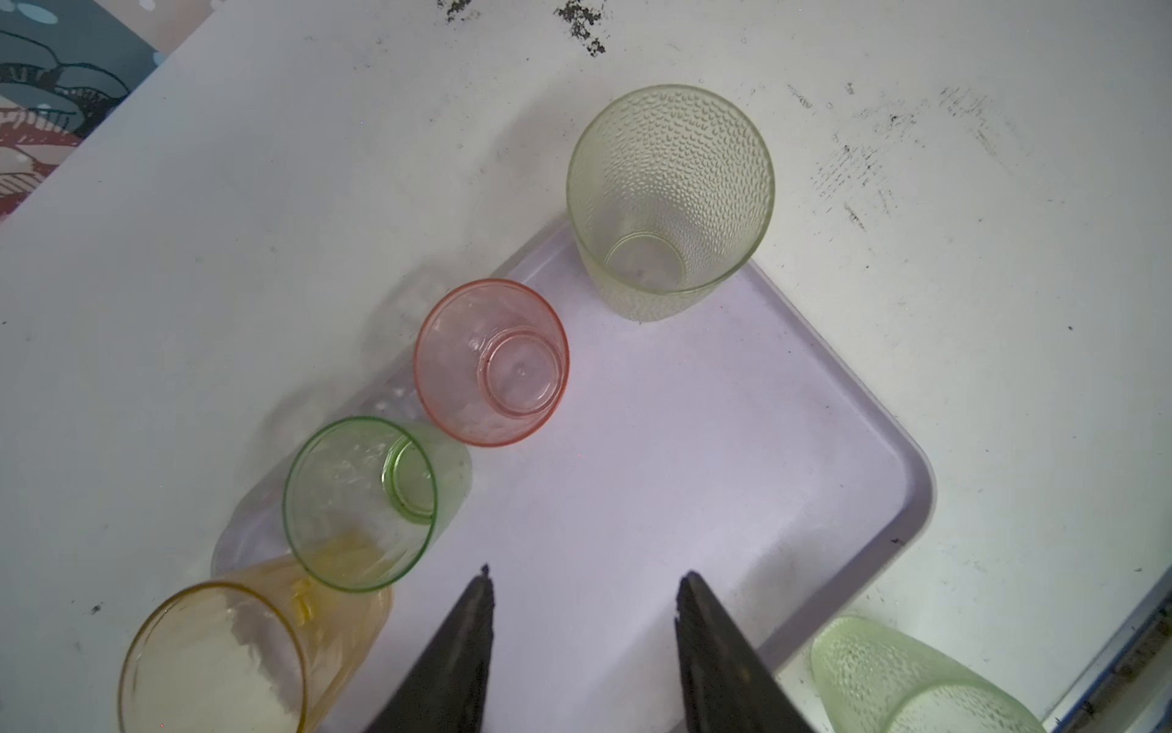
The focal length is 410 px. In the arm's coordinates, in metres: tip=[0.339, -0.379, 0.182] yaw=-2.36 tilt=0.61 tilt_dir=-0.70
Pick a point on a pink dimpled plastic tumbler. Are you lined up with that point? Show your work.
Pink dimpled plastic tumbler: pixel (490, 347)
Going straight down, the gripper lands at: (597, 484)
Error right in the picture ≈ -0.067 m
Error up in the picture ≈ 0.082 m
Picture right, in the arm's axes = (cos(yaw), sin(yaw)) = (cos(-2.36), sin(-2.36)) = (-0.710, -0.704)
Picture up, in the arm's axes = (-sin(yaw), cos(yaw)) = (0.704, -0.710)
Move = error right × picture right + error up × picture up = -0.067 × (-0.710, -0.704) + 0.082 × (0.704, -0.710) = (0.105, -0.011) m
Goal = tip + move = (0.339, -0.379) + (0.105, -0.011) = (0.444, -0.390) m
Distance to move = √(0.105² + (-0.011)²) = 0.106 m
Lined up (within 0.02 m)? 0.106 ≥ 0.02, so no
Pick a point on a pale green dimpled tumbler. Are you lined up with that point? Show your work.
Pale green dimpled tumbler: pixel (889, 685)
Going straight down, the gripper lands at: (597, 484)
Error right in the picture ≈ 0.128 m
Error up in the picture ≈ -0.070 m
Picture right, in the arm's axes = (cos(yaw), sin(yaw)) = (cos(-2.36), sin(-2.36)) = (-0.710, -0.704)
Picture up, in the arm's axes = (-sin(yaw), cos(yaw)) = (0.704, -0.710)
Move = error right × picture right + error up × picture up = 0.128 × (-0.710, -0.704) + (-0.070) × (0.704, -0.710) = (-0.140, -0.040) m
Goal = tip + move = (0.339, -0.379) + (-0.140, -0.040) = (0.199, -0.419) m
Distance to move = √((-0.140)² + (-0.040)²) = 0.146 m
Lined up (within 0.02 m)? 0.146 ≥ 0.02, so no
